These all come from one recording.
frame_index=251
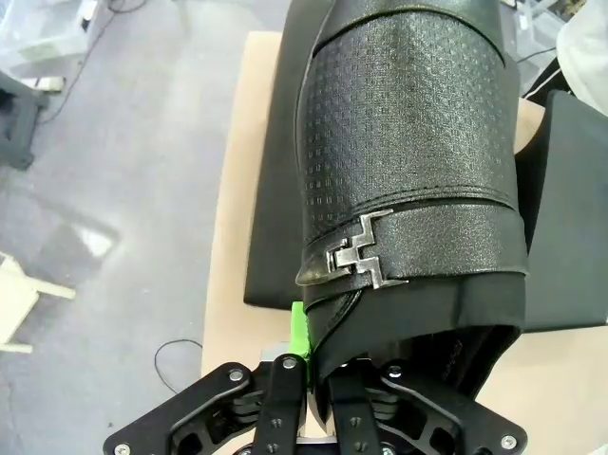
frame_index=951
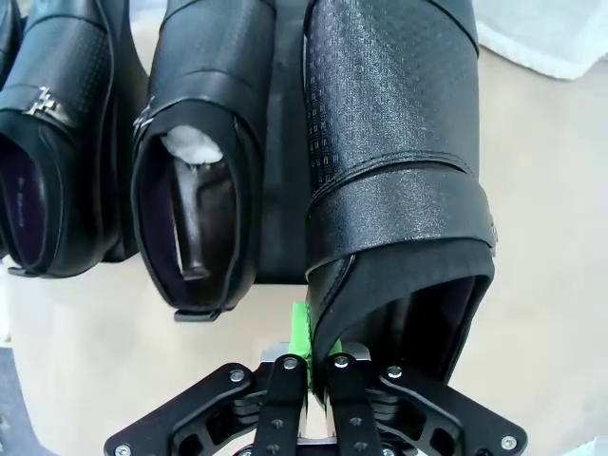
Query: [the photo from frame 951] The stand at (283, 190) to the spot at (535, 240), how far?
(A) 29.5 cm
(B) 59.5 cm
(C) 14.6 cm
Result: A
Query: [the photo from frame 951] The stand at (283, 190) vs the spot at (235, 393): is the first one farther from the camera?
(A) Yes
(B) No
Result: A
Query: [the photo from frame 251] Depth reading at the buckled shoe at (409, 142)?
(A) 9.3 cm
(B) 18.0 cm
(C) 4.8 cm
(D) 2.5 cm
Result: A
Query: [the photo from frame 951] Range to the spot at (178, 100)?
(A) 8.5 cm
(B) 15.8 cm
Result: B
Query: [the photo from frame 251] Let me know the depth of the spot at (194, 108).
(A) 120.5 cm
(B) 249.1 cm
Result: A
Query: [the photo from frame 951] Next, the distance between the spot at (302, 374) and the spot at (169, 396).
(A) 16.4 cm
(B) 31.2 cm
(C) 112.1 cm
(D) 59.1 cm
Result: B
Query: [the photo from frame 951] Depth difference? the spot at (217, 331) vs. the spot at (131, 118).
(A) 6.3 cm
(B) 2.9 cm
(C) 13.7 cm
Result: A
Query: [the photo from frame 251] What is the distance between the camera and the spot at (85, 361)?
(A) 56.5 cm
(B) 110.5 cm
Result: B
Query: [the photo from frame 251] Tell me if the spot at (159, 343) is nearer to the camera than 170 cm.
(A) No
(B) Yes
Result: B
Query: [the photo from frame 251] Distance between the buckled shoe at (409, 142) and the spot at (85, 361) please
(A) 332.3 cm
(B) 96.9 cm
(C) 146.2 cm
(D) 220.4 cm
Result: C
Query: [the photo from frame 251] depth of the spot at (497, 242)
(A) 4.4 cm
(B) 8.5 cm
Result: B
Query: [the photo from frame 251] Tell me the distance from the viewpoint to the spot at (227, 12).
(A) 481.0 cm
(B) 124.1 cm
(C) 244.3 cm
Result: B
